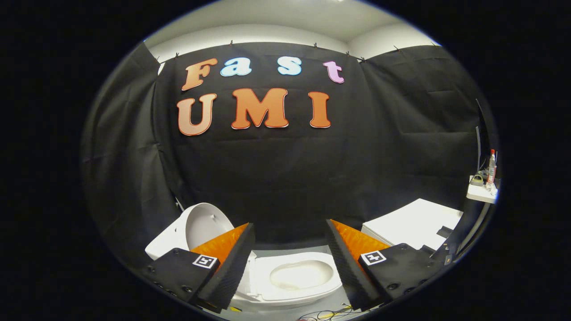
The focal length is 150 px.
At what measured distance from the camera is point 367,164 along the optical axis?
1.106m

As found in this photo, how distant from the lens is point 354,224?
1.126 metres

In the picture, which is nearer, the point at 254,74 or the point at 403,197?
the point at 254,74

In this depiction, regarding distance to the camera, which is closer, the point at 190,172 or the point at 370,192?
the point at 190,172

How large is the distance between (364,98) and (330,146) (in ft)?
2.267

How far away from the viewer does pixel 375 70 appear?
1044 mm

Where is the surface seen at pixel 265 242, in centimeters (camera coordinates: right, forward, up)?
(-20.1, 106.0, -73.0)

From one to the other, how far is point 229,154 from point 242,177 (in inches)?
7.68

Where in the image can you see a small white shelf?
(482, 191)

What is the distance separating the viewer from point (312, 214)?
105.8 cm

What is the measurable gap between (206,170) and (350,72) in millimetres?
1640

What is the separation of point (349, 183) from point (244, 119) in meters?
0.950

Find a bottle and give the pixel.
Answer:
(491,169)

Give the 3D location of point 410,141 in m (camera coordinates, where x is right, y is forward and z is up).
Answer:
(1.155, 1.027, 0.278)

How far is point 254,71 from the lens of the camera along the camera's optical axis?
86.9 centimetres

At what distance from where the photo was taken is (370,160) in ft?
3.642

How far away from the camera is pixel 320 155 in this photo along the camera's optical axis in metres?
1.017

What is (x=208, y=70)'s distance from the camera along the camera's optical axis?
791mm

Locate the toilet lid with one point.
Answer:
(206,225)
